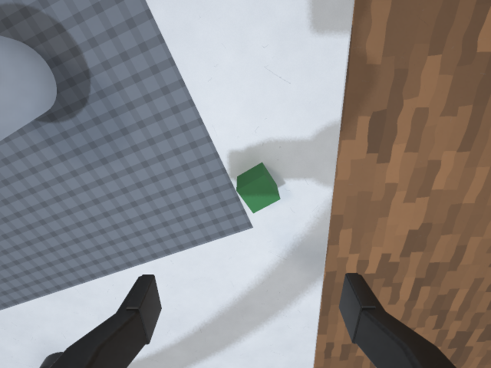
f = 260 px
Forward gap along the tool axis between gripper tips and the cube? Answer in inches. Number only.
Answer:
4.4
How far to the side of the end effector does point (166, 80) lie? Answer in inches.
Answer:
left by 2.7
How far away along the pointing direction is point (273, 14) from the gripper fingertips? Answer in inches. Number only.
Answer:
5.3
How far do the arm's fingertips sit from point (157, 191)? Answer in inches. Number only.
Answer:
6.6
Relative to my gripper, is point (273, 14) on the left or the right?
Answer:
right
